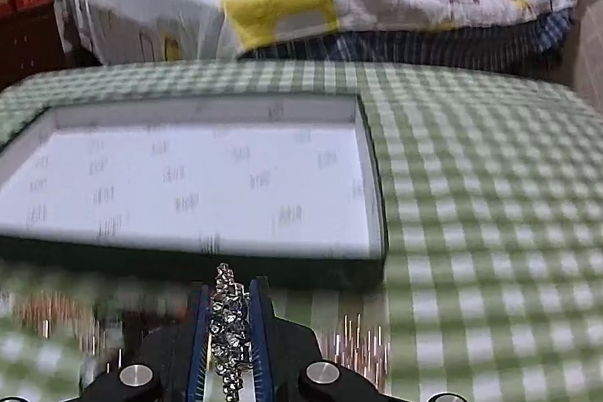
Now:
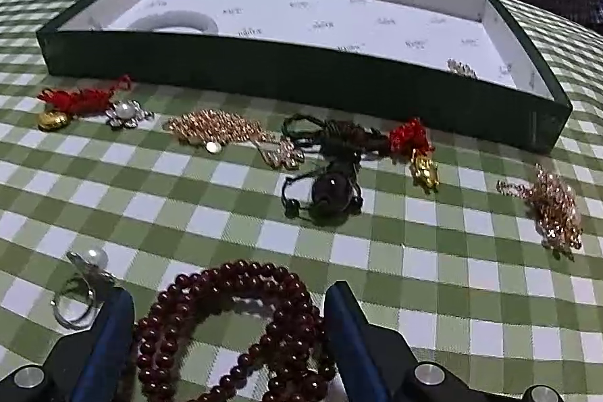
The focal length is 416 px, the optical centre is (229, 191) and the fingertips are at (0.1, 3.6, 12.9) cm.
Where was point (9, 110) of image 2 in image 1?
out of view
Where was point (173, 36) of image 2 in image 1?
[20, 231]
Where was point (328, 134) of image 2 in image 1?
[136, 311]
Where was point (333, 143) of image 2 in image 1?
[133, 321]
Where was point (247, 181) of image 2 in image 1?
[60, 363]
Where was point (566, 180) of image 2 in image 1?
[391, 325]
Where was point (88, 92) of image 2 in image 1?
out of view
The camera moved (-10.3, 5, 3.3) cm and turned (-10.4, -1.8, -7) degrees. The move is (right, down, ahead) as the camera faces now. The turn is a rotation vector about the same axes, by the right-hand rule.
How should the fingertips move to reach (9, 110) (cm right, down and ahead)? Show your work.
Match in image 1: out of view, so can't triangulate
Estimated depth ≈ 23.5 cm
Right of the camera ≈ -14.1 cm
Down from the camera ≈ -5.2 cm
Offset = (right, down, depth) - fingertips = (-14.1, -5.2, 23.5) - (0.1, 3.6, 12.9) = (-14.2, -8.8, 10.6) cm
If I closed now, would that point be between the fingertips? no
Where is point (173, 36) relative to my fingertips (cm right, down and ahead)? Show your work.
Match in image 1: (20, 231)
Lens distortion: too large to triangulate
Estimated depth ≈ 21.3 cm
Right of the camera ≈ -3.0 cm
Down from the camera ≈ -8.4 cm
Offset = (right, down, depth) - fingertips = (-3.0, -8.4, 21.3) - (0.1, 3.6, 12.9) = (-3.1, -12.0, 8.4) cm
If I closed now, would that point be between the fingertips? no
